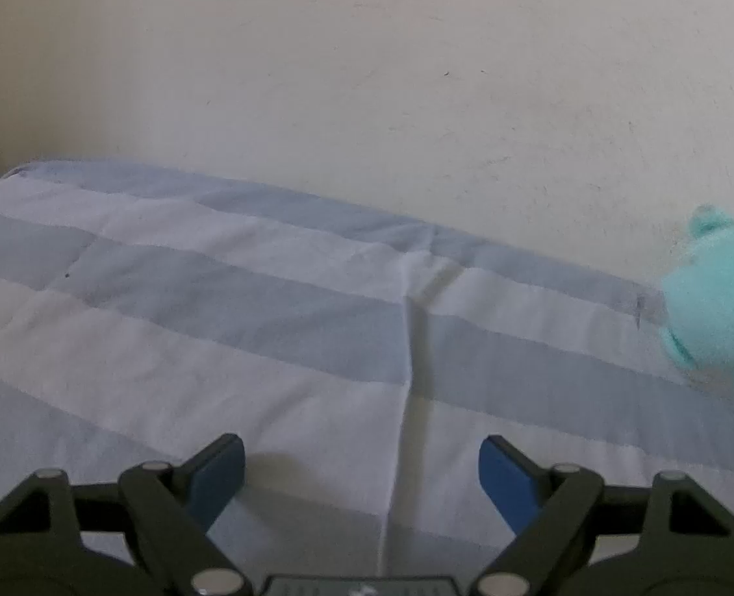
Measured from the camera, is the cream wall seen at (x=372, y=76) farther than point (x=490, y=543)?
yes
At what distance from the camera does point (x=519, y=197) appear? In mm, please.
It's about 319 mm away.
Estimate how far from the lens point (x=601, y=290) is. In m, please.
Depth: 0.293 m.
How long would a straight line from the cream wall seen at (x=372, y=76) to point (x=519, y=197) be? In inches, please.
Estimated: 5.0 in.
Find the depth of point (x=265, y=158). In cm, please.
Its depth is about 34.4 cm.
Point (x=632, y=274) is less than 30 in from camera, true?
yes
